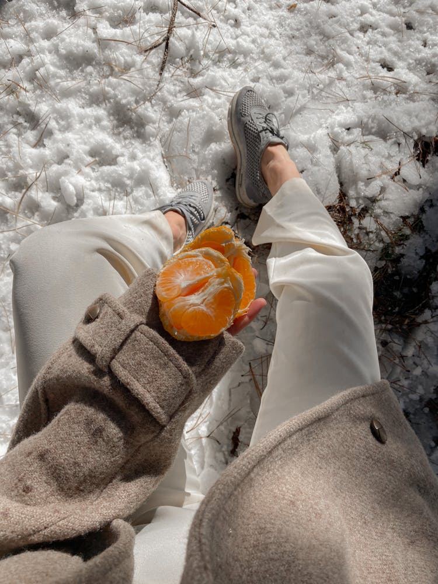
<question>How far is it from the gray sneaker at (251, 143) over to point (386, 293) (centimetres)? Roughly is fine. Format: JSON</question>
<answer>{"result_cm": 42}</answer>
<question>What distance separates point (386, 293) from the camera (centimetres)? Roughly is fine. Format: JSON</question>
<answer>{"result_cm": 107}</answer>
<question>In this photo, does the gray sneaker at (251, 143) lie less than 60 centimetres from the point the shot was taken from? Format: JSON</question>
<answer>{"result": false}</answer>
<question>which of point (212, 344) and point (326, 132) does the camera see from farther away
Format: JSON</question>
<answer>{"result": "point (326, 132)"}</answer>
<question>Tell me if point (361, 225) is nearer to the camera than 80 centimetres. Format: JSON</question>
<answer>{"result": false}</answer>
<question>Let me check the distance from point (361, 225) to point (326, 132). Answer in centimetres. Roughly is fine. Format: JSON</question>
<answer>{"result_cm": 22}</answer>
